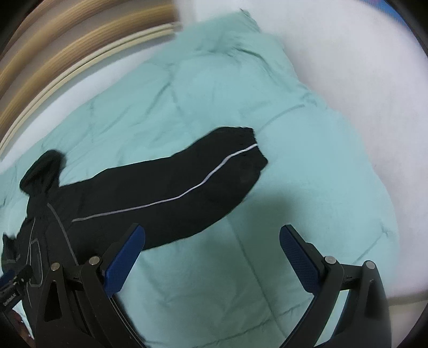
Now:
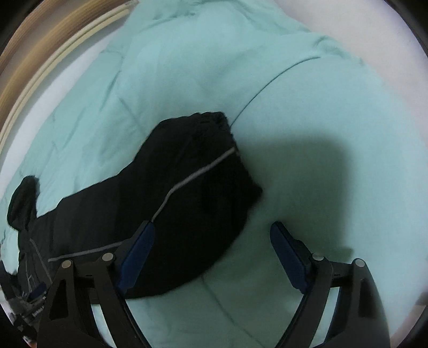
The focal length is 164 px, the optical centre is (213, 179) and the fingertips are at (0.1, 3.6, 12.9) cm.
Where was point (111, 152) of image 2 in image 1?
[161, 142]
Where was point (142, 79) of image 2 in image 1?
[194, 96]
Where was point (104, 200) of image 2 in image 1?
[156, 172]
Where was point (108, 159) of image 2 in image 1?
[157, 146]
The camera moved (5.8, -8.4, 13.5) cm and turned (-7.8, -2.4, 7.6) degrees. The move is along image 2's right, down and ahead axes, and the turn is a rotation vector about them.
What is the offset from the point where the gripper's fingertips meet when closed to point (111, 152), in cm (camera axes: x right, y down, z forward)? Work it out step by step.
In image 1: (161, 142)
Lens distortion: too large to triangulate
Estimated depth ≈ 25.4 cm
Right of the camera ≈ -18.6 cm
Down from the camera ≈ -5.0 cm
Offset = (right, down, depth) - fingertips = (-18.6, -5.0, 25.4) - (0.1, 3.6, 12.9) = (-18.7, -8.6, 12.5) cm
Between the fingers? no
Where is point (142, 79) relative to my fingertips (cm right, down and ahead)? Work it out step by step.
In image 1: (194, 96)
Lens distortion: too large to triangulate
Estimated depth ≈ 20.6 cm
Right of the camera ≈ -11.2 cm
Down from the camera ≈ -16.0 cm
Offset = (right, down, depth) - fingertips = (-11.2, -16.0, 20.6) - (0.1, 3.6, 12.9) = (-11.3, -19.6, 7.7) cm
Between the fingers? no
